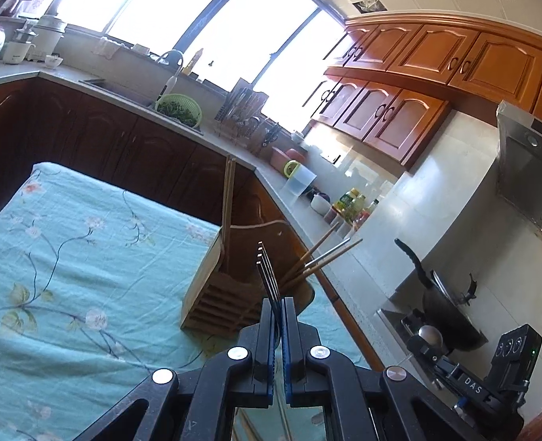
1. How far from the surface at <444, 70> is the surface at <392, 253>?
37.7 inches
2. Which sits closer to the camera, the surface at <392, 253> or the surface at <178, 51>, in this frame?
The surface at <392, 253>
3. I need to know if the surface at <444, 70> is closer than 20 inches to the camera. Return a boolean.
False
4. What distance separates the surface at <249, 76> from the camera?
68.2 inches
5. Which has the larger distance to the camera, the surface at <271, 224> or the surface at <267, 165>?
The surface at <267, 165>
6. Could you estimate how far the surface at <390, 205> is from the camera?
42.7 inches
